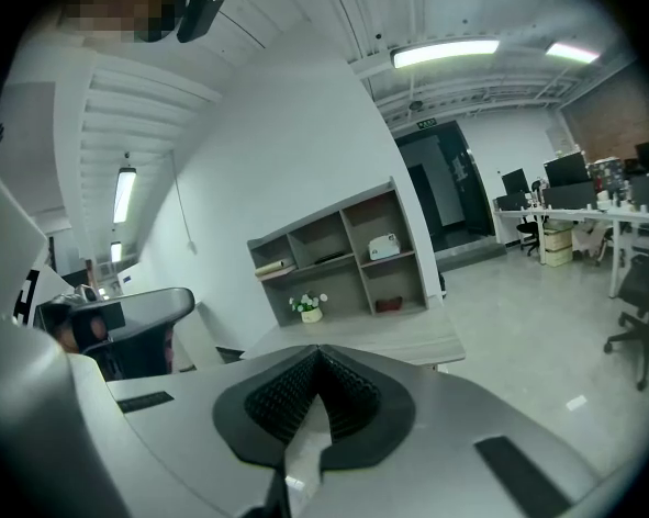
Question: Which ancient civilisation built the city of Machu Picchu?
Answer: The Inca

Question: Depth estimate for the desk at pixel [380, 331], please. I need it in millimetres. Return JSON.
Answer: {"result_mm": 631}

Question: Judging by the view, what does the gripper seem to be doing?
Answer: It seems to be facing a shelf unit with its jaws empty, perhaps about to pick up or tidy something.

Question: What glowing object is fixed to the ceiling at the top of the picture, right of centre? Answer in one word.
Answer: Light

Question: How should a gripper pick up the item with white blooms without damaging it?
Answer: Grip the base gently, keeping it upright

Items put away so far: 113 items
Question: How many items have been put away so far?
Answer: So far, 113 items have been put away.

